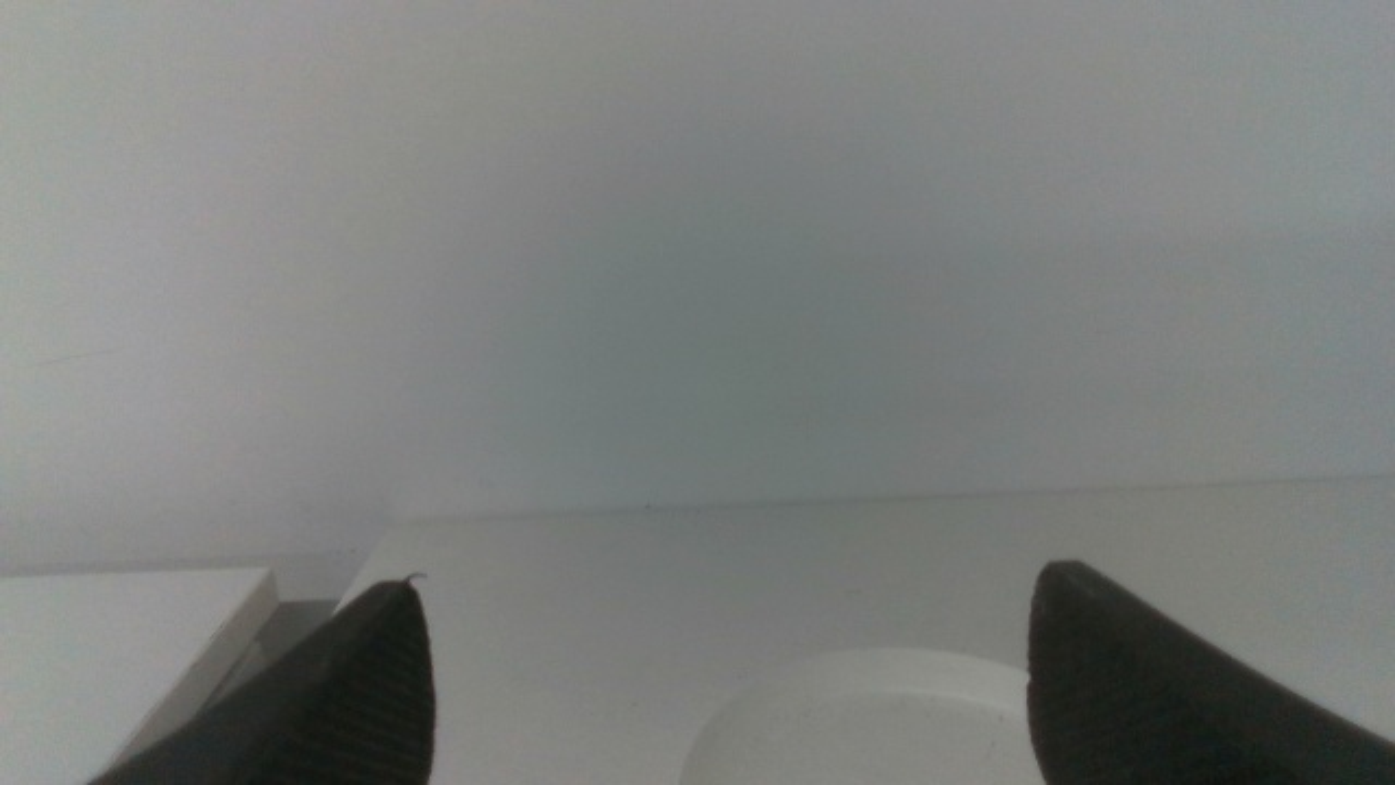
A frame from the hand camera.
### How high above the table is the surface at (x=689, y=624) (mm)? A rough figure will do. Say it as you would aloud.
Zero millimetres

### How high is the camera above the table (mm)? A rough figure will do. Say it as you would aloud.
Two hundred eighty-seven millimetres

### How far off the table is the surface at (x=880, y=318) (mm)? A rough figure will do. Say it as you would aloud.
One hundred twenty-nine millimetres

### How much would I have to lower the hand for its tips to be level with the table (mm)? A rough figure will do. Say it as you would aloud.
Two hundred twenty millimetres

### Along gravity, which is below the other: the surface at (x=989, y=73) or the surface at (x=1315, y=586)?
The surface at (x=1315, y=586)

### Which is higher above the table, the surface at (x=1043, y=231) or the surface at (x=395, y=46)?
The surface at (x=395, y=46)

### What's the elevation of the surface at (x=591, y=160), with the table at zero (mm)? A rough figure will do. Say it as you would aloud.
Two hundred thirty-eight millimetres

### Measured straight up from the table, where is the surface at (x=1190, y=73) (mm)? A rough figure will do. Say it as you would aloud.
Two hundred seventy millimetres

